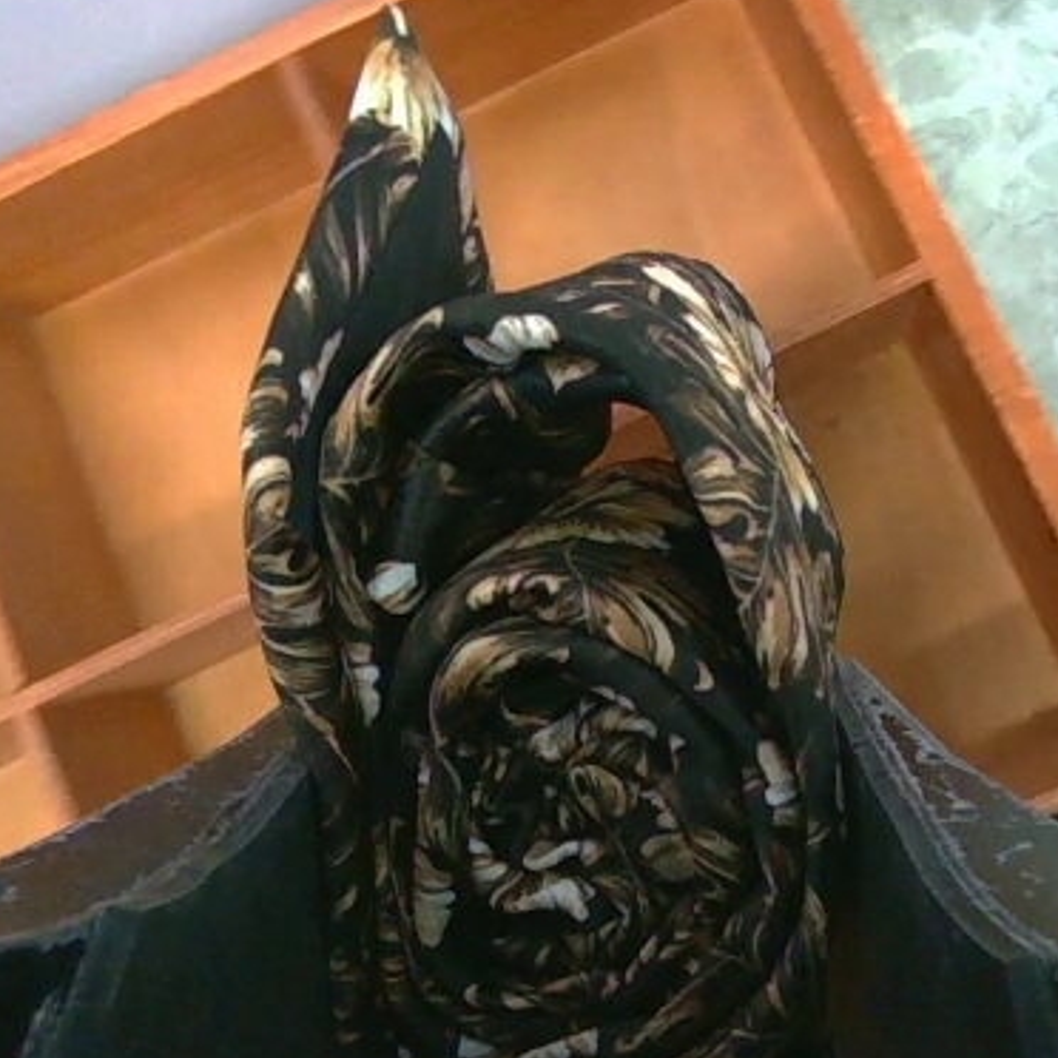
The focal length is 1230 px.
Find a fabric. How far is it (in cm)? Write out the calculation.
Pixel: (550, 624)
Edge pixels: (262, 631), (828, 520)
Apparent size = √((828 − 262)² + (631 − 520)²) = 577 px
True size ≈ 5.1 cm
Depth = focal length × true size / apparent size = 1230 × 5.1 / 577 = 10.9 cm
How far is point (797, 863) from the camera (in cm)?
11.0
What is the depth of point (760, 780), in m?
0.108
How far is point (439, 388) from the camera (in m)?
0.106
